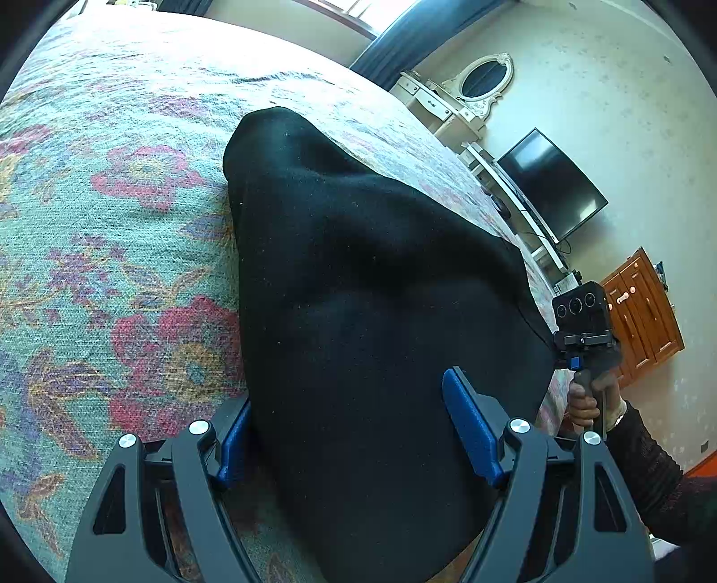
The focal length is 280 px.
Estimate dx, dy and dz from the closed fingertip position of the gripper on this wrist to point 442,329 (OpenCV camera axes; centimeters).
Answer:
(4.7, -1.9, 1.6)

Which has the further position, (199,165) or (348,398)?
(199,165)

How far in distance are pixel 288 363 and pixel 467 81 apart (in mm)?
3616

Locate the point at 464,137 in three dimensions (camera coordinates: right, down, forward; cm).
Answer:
(102.4, -156.4, 215.4)

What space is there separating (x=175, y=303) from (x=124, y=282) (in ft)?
0.094

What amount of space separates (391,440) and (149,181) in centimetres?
19.4

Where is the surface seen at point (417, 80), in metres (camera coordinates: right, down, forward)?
(0.695, -2.550, 2.382)

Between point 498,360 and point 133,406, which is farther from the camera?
point 498,360

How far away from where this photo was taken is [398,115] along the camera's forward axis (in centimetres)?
87.2

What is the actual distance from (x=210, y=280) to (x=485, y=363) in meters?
0.163

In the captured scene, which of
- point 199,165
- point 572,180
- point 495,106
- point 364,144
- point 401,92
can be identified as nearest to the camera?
point 199,165

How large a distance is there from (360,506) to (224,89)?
1.370 ft

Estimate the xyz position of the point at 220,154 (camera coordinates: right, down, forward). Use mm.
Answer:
(-109, -117, 177)

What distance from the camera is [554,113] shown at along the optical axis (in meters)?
1.594

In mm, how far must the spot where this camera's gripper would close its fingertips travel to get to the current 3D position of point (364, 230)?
70

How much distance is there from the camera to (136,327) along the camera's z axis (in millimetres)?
87

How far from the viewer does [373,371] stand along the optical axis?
4.23 inches

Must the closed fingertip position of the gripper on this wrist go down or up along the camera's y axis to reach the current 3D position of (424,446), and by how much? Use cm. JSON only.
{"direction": "down", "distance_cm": 2.5}

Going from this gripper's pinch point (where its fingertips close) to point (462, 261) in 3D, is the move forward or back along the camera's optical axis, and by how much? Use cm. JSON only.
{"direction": "forward", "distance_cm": 6.5}

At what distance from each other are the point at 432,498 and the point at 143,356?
0.129 metres

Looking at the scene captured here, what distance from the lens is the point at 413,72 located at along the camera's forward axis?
7.819 feet

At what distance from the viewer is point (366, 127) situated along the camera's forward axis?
18.92 inches

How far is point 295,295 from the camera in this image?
10.5 centimetres

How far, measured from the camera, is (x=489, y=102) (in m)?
2.087

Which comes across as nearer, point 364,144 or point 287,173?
point 287,173

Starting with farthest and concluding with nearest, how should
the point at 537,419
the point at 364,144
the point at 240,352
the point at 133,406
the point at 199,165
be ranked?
the point at 364,144
the point at 537,419
the point at 199,165
the point at 240,352
the point at 133,406

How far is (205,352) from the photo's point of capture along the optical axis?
0.104 metres
